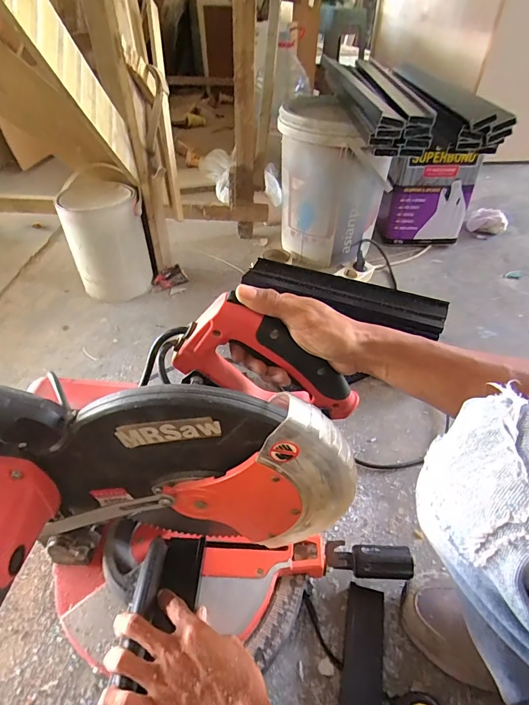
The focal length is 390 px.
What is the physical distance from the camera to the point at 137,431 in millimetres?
321

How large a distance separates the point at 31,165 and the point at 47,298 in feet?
2.966

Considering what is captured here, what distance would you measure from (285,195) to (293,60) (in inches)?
30.06

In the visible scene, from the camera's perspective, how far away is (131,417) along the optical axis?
312 mm

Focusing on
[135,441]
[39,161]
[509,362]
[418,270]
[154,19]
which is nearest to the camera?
[135,441]

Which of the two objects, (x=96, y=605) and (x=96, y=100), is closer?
(x=96, y=605)

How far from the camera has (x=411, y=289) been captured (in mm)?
1053

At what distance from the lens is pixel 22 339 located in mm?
873

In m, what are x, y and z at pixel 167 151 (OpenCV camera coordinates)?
(-0.210, -0.436, 0.861)

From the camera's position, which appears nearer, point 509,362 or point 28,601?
point 509,362

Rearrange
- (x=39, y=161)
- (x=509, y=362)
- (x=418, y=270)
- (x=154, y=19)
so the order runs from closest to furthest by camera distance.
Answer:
(x=509, y=362), (x=154, y=19), (x=418, y=270), (x=39, y=161)

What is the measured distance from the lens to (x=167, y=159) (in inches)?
34.03

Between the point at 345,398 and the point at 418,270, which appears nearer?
the point at 345,398

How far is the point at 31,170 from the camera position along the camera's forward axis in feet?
5.068

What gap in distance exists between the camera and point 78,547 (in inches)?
17.20

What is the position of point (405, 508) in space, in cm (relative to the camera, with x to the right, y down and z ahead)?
(21.9, 24.2, 60.0)

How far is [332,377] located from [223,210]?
0.907 m

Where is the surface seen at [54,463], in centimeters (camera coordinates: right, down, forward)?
(-19.2, 10.2, 36.1)

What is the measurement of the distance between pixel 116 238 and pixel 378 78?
72.6 cm

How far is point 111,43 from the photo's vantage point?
73.4cm

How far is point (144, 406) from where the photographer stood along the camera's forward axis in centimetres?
30.2

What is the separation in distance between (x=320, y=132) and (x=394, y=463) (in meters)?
0.724

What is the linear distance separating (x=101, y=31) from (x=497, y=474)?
36.99 inches
